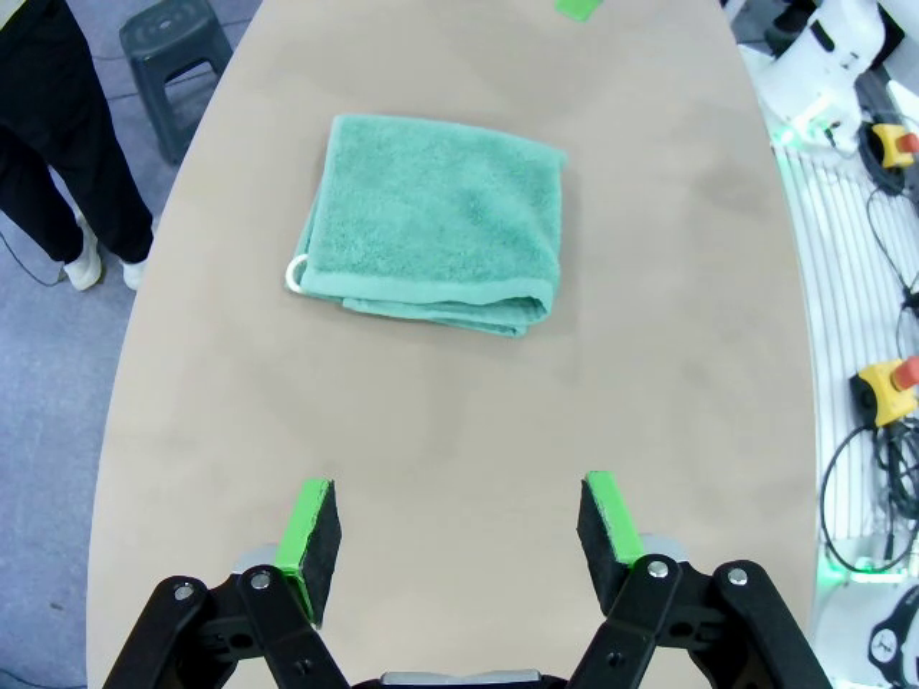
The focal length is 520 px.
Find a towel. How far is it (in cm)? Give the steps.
Position in the image: (431, 224)
Edges: (313, 203), (560, 242)
Size in the image = sqrt((560 - 313)^2 + (242 - 203)^2) = 250 px
True size ≈ 19.7 cm
Depth = focal length * true size / size in the image = 520 * 19.7 / 250 = 41.0 cm
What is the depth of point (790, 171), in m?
0.659
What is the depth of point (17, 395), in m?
1.155
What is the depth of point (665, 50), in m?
0.510
